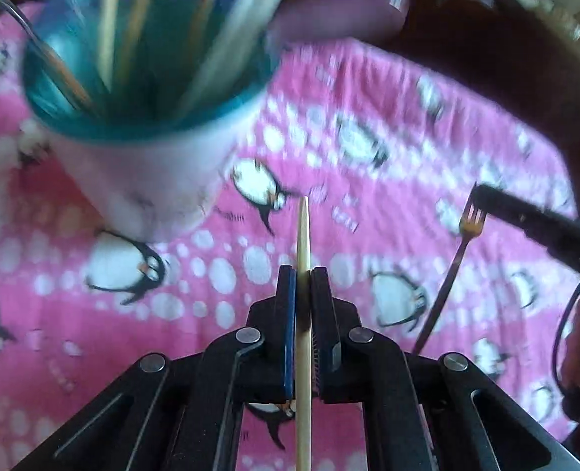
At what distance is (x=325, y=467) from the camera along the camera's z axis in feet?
0.479

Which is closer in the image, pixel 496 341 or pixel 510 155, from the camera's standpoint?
pixel 496 341

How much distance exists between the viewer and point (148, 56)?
137 mm

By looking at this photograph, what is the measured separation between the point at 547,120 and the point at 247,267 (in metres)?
1.027

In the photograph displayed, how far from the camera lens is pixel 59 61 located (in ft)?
0.281

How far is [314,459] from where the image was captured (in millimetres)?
147

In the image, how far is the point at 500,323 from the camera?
0.756ft

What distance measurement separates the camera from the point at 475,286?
0.794ft

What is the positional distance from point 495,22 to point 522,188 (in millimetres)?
812

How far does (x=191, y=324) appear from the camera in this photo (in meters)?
0.165

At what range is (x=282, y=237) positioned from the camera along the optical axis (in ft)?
0.682

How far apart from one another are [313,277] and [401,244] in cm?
15.0

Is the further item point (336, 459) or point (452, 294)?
point (452, 294)

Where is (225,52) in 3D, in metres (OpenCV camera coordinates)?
(-0.026, -0.071, 0.103)

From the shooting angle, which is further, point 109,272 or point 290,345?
point 109,272

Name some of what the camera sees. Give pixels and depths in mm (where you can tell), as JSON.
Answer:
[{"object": "fork", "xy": [471, 224]}, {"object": "pale wooden chopstick", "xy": [303, 237], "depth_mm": 141}, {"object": "white utensil handle", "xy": [235, 28], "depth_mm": 96}]

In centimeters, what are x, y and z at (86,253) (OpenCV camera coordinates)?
(-12.5, 1.4, 15.9)

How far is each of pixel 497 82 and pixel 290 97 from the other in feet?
3.313
